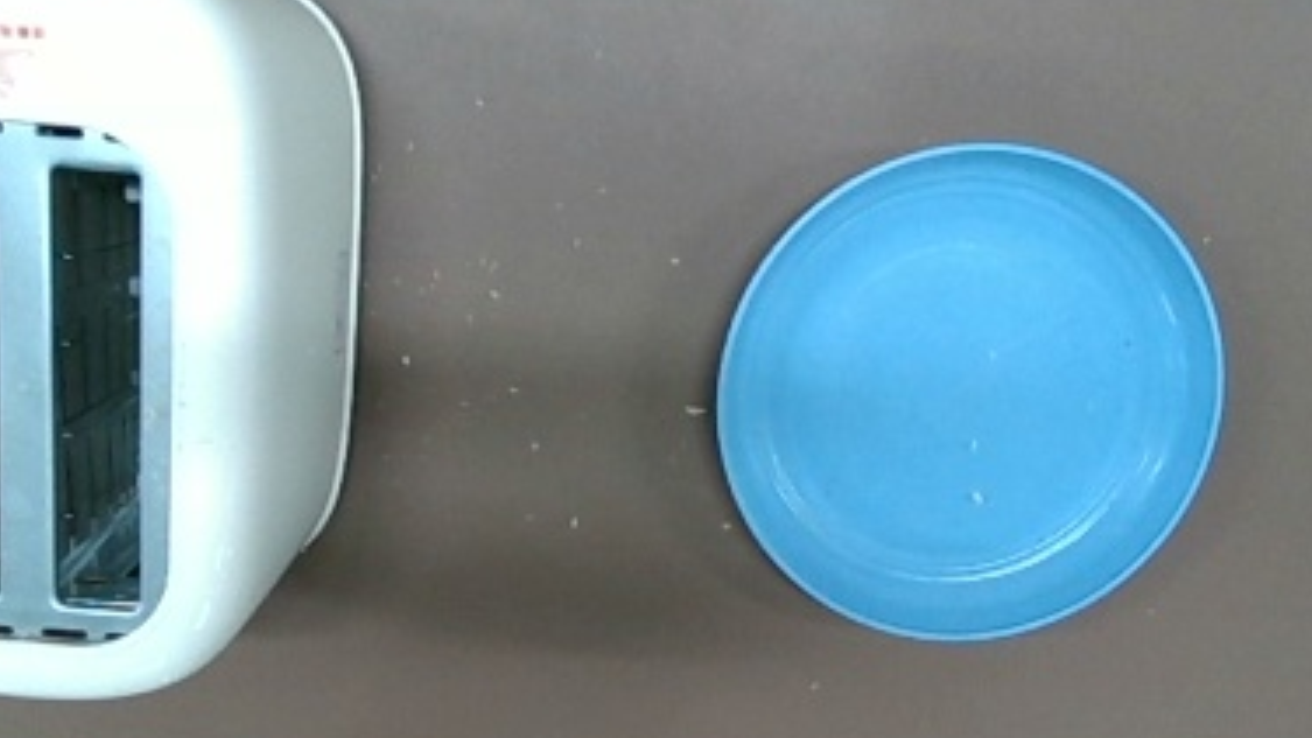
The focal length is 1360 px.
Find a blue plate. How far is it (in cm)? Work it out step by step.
Location: (974, 365)
Endpoints: (718, 391), (1222, 391)
Span in the image = 1222 - 718 = 504 px
Actual span ~ 19.8 cm
Depth = focal length * actual span / span in the image = 1360 * 19.8 / 504 = 53.4 cm
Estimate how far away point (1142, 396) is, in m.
0.54
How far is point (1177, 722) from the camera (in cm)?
58.6
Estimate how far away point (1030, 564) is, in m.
0.56
